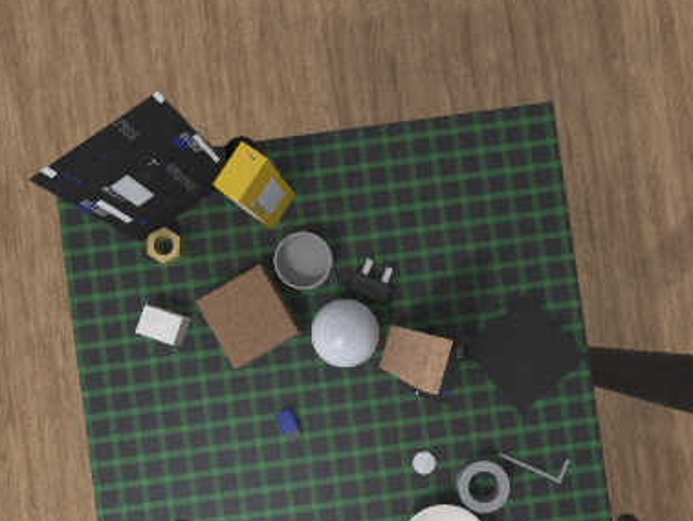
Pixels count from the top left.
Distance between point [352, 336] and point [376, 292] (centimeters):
7.0 centimetres
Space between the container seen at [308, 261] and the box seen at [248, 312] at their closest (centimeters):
1.0 centimetres
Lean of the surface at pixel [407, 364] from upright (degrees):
17°
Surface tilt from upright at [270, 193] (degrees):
0°
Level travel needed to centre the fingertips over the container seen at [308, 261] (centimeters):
14.9 centimetres
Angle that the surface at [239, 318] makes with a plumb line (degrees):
90°
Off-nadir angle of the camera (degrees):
9°
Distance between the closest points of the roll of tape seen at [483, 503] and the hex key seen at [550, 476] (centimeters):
0.7 centimetres
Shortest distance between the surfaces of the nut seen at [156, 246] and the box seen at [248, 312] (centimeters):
5.2 centimetres
